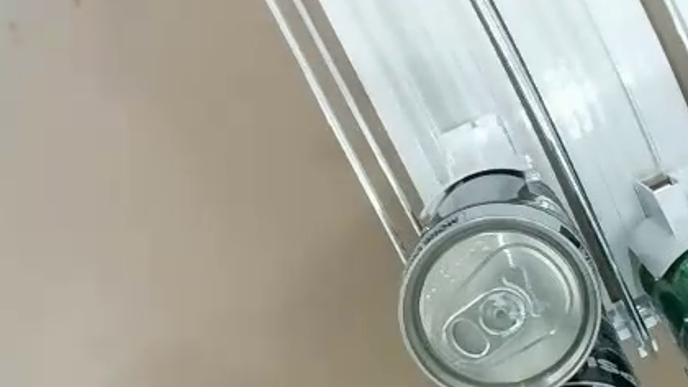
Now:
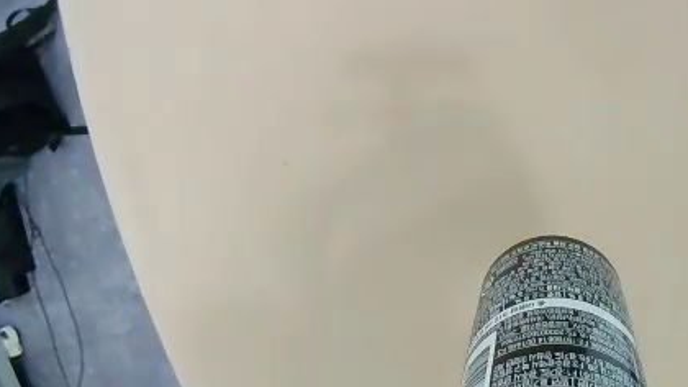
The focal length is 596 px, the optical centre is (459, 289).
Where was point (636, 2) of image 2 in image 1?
[235, 91]
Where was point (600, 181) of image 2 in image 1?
[257, 315]
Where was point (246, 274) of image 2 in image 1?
out of view
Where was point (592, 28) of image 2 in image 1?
[197, 141]
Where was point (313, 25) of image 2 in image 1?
out of view
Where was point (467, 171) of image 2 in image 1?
[133, 329]
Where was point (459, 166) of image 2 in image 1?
[125, 325]
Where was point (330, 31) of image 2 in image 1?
out of view
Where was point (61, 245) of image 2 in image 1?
hidden
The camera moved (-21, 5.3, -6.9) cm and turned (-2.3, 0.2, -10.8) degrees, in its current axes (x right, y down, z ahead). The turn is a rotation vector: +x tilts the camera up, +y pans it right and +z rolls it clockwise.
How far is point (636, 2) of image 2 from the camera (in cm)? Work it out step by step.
Match in image 1: (235, 91)
Lens distortion: too large to triangulate
Depth ≈ 34.7 cm
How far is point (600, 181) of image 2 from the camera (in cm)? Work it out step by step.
Match in image 1: (257, 315)
Lens distortion: too large to triangulate
Depth ≈ 39.3 cm
